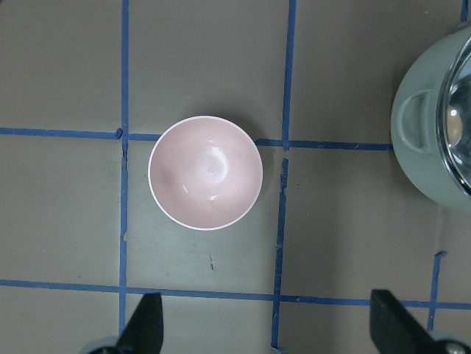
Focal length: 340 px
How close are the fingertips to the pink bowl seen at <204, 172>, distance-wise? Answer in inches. 14
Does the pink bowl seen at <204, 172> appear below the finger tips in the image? no
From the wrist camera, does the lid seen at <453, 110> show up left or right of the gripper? right
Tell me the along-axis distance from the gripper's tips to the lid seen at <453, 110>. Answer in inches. 12
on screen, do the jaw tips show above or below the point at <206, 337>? above
